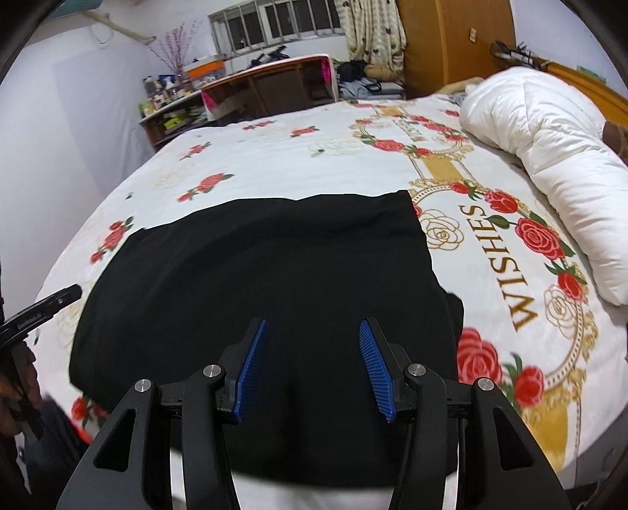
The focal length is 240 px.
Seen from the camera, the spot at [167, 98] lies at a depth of 142.1 cm.
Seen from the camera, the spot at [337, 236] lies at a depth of 24.7 cm.
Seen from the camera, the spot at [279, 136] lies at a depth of 79.5 cm.
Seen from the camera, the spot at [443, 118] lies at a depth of 77.9 cm.
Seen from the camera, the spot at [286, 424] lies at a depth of 13.6 cm.
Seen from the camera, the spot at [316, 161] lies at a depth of 58.7 cm.
